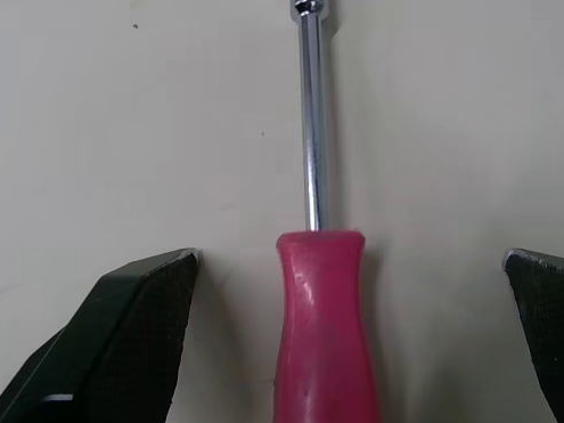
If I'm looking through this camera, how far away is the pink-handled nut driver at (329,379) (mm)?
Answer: 83 mm
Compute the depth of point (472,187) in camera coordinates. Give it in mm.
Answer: 103 mm
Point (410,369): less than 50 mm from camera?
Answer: no
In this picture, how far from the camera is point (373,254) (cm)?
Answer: 10.2 cm
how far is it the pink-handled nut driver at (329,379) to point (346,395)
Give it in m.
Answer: 0.004 m
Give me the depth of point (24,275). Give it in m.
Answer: 0.106 m
